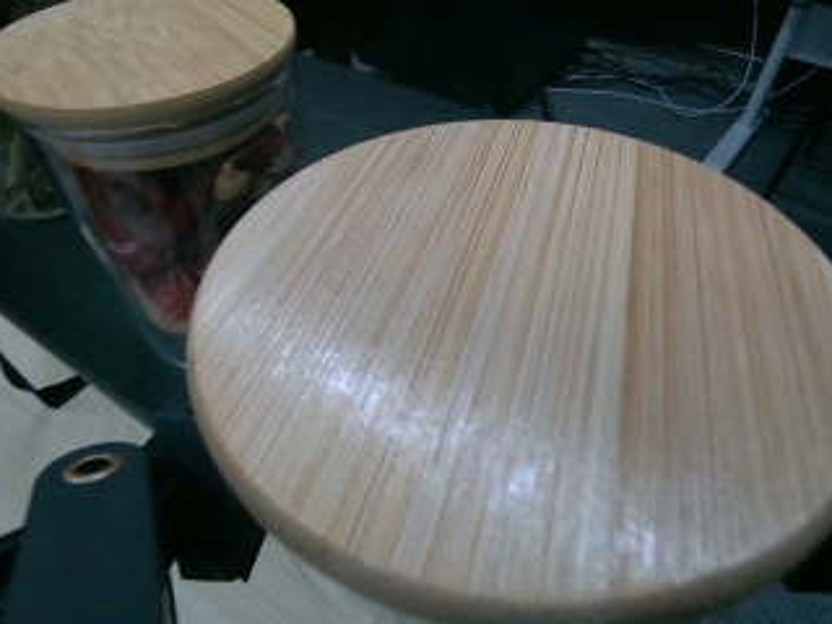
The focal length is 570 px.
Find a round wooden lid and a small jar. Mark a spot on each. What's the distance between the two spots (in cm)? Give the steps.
Round wooden lid: at (534, 367), depth: about 7.0 cm
Small jar: at (144, 84), depth: about 11.2 cm
Difference across the image: about 8.7 cm
Depth difference = 11.2 - 7.0 = 4.2 cm
Total distance = sqrt(difference across the image^2 + depth difference^2) = sqrt(8.7^2 + 4.2^2) = 9.7 cm
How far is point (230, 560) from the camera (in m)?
0.082
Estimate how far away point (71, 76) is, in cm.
11.3
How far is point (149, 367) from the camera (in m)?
0.171
